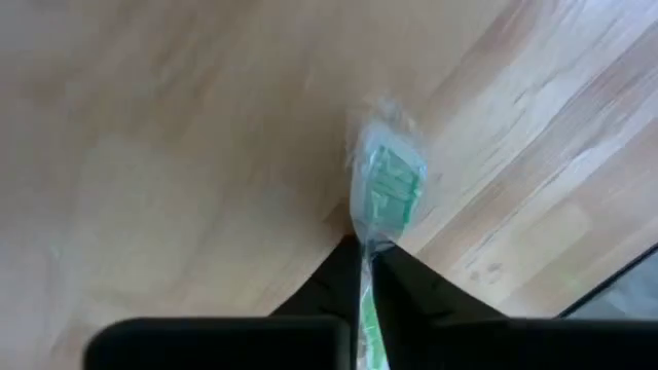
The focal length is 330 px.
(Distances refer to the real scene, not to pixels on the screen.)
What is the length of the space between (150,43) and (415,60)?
0.05m

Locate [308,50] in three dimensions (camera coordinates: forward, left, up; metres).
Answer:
(0.066, 0.005, 0.027)

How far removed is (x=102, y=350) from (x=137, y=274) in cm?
5.2

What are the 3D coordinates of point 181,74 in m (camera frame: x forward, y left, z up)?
(0.060, 0.027, 0.021)

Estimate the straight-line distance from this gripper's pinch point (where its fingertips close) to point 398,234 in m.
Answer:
0.01

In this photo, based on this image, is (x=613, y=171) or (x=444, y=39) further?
(x=613, y=171)

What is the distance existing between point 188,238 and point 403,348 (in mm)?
56

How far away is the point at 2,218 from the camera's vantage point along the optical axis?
6.3 cm

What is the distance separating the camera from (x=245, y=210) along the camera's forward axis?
0.272 ft

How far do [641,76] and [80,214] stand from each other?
0.546ft

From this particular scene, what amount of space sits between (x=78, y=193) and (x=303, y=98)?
0.162 ft

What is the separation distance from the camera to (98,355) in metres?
0.04

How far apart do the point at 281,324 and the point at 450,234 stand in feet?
0.33

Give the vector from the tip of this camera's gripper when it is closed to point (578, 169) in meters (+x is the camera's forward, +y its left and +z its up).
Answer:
(0.020, -0.087, 0.027)

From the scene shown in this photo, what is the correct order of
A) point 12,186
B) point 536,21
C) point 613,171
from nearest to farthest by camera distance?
point 12,186
point 536,21
point 613,171

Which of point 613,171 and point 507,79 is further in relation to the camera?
point 613,171

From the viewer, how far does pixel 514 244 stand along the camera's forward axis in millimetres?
147

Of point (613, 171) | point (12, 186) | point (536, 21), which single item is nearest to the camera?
point (12, 186)

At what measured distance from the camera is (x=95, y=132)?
6.0cm

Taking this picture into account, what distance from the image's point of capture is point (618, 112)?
0.12 meters

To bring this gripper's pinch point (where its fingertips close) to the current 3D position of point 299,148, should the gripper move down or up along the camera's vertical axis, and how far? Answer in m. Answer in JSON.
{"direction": "up", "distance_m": 0.028}

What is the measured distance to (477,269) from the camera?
0.483ft

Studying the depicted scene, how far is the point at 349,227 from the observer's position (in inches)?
4.00

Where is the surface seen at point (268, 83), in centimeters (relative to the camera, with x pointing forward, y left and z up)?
(6.7, 1.3, 2.1)

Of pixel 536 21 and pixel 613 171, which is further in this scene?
pixel 613 171

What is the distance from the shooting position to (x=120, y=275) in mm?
81

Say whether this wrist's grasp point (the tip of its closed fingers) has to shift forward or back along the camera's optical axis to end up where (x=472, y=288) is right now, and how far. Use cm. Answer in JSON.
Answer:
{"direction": "forward", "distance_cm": 4.8}
